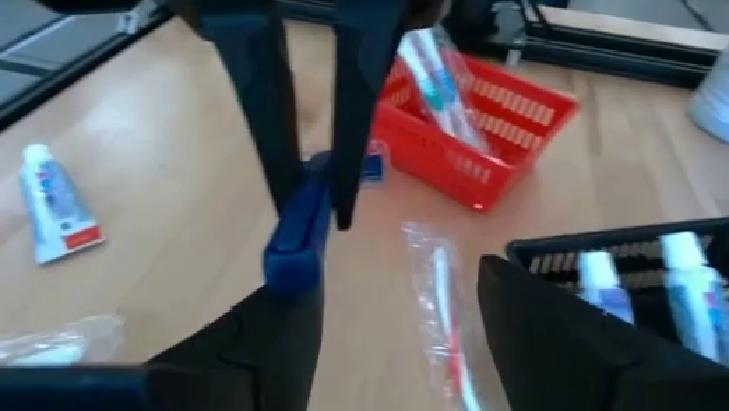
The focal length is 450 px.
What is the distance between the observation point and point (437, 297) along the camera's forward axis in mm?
272

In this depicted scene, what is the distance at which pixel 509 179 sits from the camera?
296mm

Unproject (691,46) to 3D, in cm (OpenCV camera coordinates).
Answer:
(38.1, -18.4, 51.7)

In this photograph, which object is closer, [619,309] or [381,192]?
[619,309]

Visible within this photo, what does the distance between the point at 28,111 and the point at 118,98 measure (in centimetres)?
7.2

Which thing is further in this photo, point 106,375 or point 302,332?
point 302,332

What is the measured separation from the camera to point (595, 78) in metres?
0.495

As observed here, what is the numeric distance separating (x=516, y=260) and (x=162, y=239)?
0.705ft

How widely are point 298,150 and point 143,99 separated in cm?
34.6

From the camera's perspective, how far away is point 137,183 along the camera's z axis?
32.6 cm

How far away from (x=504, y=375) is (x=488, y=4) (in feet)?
1.585

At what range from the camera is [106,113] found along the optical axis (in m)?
0.386

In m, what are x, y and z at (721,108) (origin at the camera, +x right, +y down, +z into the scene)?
(0.329, -0.089, 0.411)

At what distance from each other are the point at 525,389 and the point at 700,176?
39.5cm

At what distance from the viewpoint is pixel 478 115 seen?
0.383m

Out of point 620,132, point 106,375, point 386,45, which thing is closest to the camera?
point 106,375

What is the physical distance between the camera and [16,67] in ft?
5.029

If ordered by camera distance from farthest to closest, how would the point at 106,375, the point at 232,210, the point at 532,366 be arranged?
the point at 232,210 → the point at 532,366 → the point at 106,375

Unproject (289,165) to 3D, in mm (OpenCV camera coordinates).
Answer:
(-19, -10, 116)

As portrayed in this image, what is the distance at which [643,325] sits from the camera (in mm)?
267

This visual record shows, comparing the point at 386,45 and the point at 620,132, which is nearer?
the point at 386,45

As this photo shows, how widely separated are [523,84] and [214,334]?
0.346m

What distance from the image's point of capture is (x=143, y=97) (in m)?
0.408
